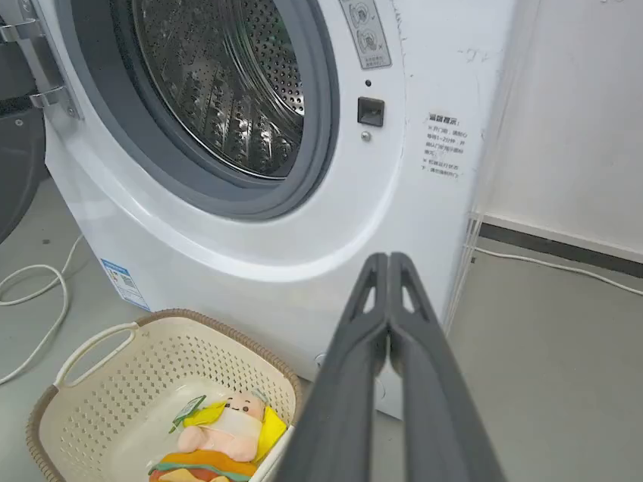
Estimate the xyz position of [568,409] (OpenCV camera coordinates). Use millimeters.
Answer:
(406, 281, 554)

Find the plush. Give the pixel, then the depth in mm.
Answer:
(222, 451), 493 mm

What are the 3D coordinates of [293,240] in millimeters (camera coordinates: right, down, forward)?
(-33, -1, 449)

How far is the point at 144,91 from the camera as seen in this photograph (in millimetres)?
520

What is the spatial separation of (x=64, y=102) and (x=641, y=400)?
96.8 cm

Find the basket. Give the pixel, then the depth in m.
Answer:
[86, 397], 0.541 m

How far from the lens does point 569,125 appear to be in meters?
0.658

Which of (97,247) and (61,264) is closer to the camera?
(97,247)

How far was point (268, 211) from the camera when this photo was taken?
1.438 ft

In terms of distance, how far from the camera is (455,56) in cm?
23.0

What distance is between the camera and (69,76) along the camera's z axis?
482 mm

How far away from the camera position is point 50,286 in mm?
884

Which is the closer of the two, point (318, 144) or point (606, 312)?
point (318, 144)

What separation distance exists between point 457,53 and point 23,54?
19.35 inches

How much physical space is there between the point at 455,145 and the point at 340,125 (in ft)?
0.357

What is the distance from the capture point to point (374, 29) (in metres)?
0.265

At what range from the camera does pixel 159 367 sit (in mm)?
624

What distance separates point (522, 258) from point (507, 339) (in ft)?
0.829

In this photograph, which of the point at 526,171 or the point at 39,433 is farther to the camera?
the point at 526,171
